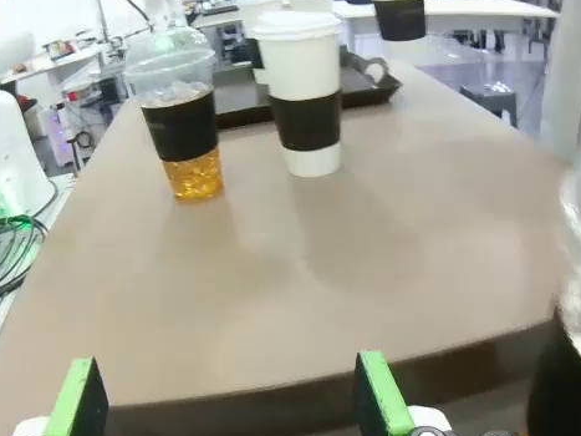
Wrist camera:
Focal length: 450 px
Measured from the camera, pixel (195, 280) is 14.1in away.
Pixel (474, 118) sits 23.0in from the camera.
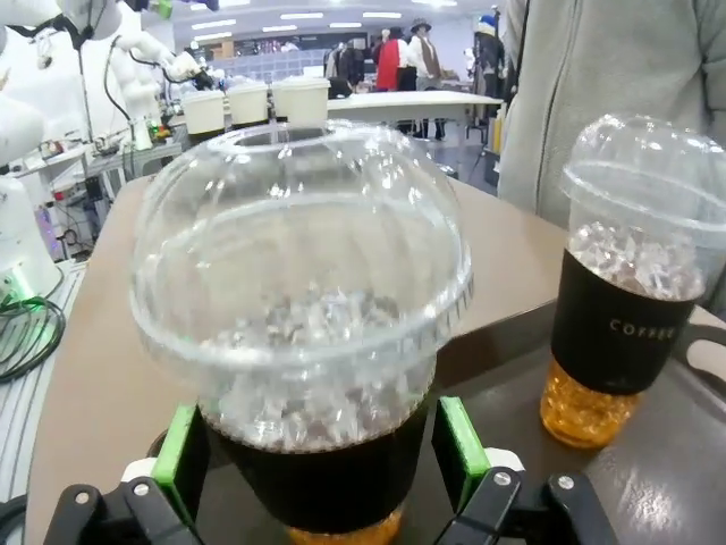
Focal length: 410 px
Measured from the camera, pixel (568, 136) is 18.4in away.
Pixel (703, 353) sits 9.8in from the camera.
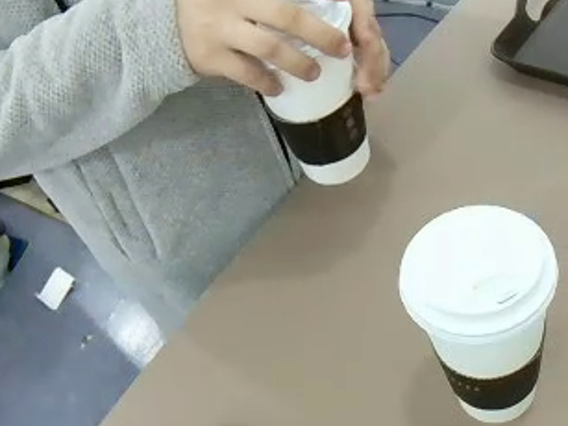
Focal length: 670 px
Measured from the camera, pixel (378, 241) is 23.8in away.
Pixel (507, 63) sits 26.4in from the camera.
